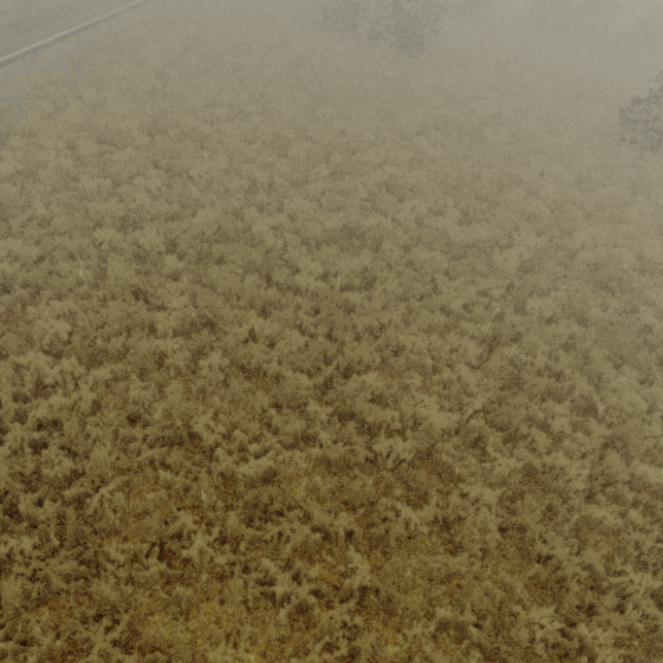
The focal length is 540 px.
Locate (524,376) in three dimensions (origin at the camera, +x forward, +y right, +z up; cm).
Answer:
(998, 342, -86)

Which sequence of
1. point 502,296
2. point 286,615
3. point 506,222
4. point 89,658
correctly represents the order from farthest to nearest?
point 506,222 > point 502,296 > point 286,615 > point 89,658

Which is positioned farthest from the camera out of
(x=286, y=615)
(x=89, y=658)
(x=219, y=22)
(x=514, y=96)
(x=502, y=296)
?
(x=219, y=22)

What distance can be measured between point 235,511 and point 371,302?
17.4 feet

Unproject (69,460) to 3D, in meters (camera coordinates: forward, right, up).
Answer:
(6.71, -3.47, -1.72)

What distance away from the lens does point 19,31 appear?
71.5ft

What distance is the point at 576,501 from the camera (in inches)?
319

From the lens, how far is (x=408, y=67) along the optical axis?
25.5m

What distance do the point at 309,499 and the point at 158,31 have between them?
25.8m

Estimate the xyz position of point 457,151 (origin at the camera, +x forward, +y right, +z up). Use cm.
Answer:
(1850, 400, 577)

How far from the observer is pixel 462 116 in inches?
845

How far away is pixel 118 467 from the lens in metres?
7.42

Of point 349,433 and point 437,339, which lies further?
point 437,339

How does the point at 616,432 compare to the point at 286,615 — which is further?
the point at 616,432

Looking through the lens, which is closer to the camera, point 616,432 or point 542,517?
point 542,517

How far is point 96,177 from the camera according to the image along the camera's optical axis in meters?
13.7

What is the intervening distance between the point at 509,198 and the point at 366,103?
309 inches

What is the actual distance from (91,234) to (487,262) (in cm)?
879

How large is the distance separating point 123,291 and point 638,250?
500 inches

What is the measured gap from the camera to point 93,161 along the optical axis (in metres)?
13.9

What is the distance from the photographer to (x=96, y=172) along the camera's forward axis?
44.6 ft

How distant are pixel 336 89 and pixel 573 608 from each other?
19116 mm

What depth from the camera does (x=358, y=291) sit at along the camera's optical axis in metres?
11.8
